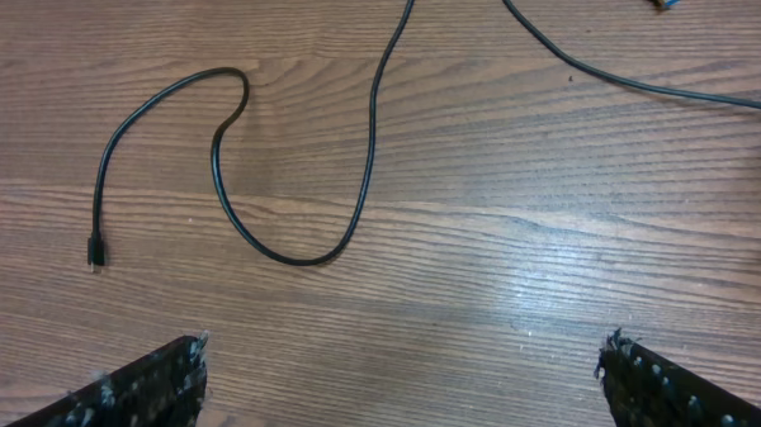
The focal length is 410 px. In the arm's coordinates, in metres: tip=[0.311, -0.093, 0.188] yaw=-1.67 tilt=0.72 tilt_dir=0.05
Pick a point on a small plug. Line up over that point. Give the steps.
Small plug: pixel (94, 242)
Where the gripper would land: (441, 334)
Gap right in the image ≈ -0.276 m
Gap up in the image ≈ 0.066 m
Image right, in the arm's axes = (cos(yaw), sin(yaw)) = (cos(-1.67), sin(-1.67)) = (-0.099, -0.995)
Image up, in the arm's axes = (-sin(yaw), cos(yaw)) = (0.995, -0.099)
Move = gap right × image right + gap up × image up = -0.276 × (-0.099, -0.995) + 0.066 × (0.995, -0.099) = (0.093, 0.268) m
Target = tip + move = (0.311, -0.093) + (0.093, 0.268) = (0.404, 0.175) m
Length of the move = √(0.093² + 0.268²) = 0.284 m
Already lined up (within 0.02 m)? 0.284 ≥ 0.02, so no
